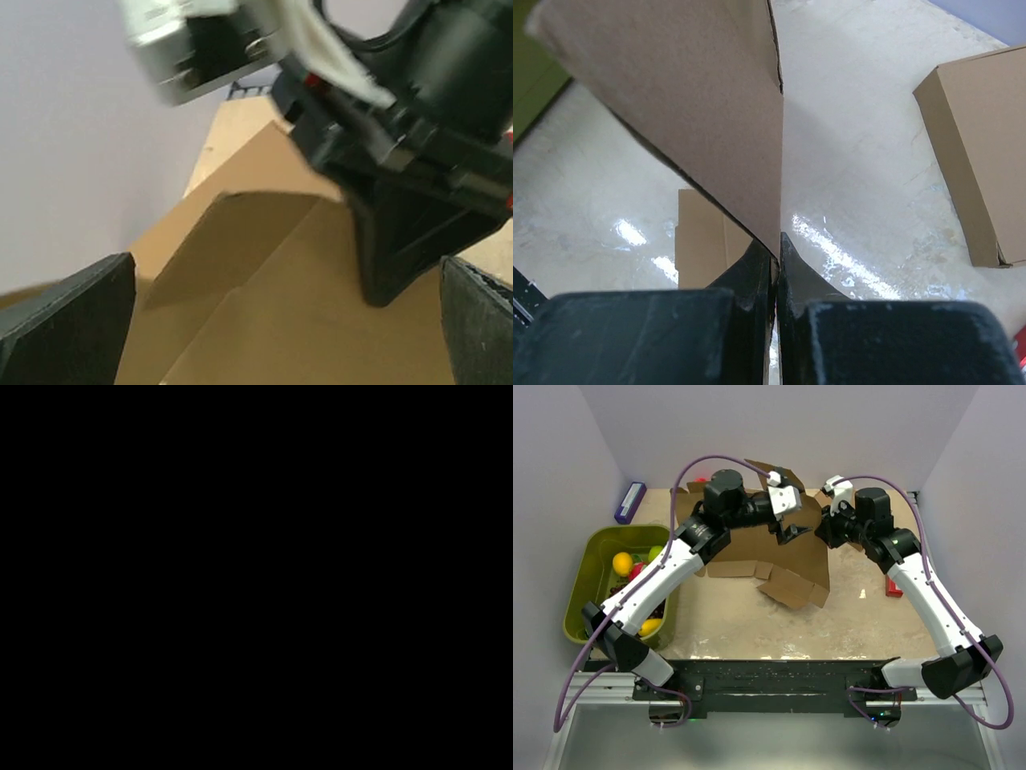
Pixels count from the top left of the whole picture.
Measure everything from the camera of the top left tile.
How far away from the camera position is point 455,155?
16.6cm

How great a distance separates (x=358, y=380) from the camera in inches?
10.11

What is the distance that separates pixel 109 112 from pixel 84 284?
0.622 meters

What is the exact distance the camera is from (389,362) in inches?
10.34

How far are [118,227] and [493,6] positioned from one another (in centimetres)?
62.5

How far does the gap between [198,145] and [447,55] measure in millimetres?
705

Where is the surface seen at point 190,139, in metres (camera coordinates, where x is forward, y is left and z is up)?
(0.838, 0.100, 0.082)

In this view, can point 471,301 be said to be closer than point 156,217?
Yes

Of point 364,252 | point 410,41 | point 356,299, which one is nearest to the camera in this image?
point 410,41

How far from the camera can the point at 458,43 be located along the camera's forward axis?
16.2 cm

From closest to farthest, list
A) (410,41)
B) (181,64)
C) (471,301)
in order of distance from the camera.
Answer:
1. (471,301)
2. (181,64)
3. (410,41)

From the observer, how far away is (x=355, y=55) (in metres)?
0.177

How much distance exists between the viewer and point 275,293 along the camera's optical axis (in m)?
0.232

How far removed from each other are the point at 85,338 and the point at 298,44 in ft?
0.301

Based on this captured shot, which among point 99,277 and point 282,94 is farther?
point 282,94

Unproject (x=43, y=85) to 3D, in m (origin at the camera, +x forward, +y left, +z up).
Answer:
(0.633, 0.241, 0.122)

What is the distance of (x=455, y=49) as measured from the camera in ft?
0.534

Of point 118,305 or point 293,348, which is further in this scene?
point 293,348

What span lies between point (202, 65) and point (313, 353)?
6.04 inches

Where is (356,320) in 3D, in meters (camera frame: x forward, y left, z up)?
(0.251, -0.047, -0.061)

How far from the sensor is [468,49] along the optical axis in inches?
6.33

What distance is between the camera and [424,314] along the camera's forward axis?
0.876 ft

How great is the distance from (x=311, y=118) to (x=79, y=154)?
55.0 centimetres
